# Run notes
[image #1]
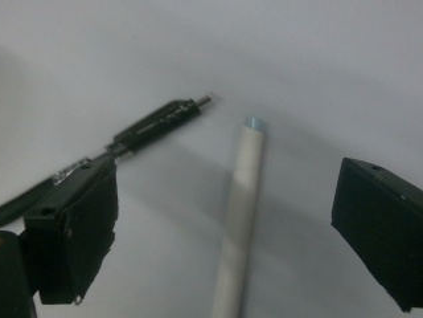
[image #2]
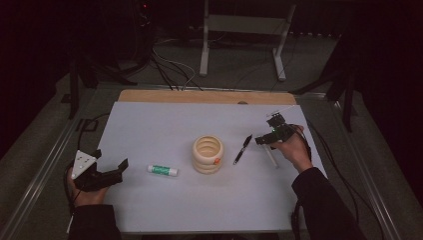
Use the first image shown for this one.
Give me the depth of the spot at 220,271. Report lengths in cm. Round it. I'd say 15 cm.
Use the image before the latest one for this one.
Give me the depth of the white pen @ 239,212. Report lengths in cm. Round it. I'd estimate 15 cm.
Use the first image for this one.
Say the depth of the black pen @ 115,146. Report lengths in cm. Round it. Maybe 15 cm.
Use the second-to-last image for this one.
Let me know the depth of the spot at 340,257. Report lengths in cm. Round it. Depth: 15 cm.
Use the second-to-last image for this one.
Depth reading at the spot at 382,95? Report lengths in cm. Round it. That's 16 cm.
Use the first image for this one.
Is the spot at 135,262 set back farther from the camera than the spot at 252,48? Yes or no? no
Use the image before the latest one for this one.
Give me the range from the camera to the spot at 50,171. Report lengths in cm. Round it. About 16 cm from the camera.
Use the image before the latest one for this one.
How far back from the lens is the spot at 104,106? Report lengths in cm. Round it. Approximately 16 cm.
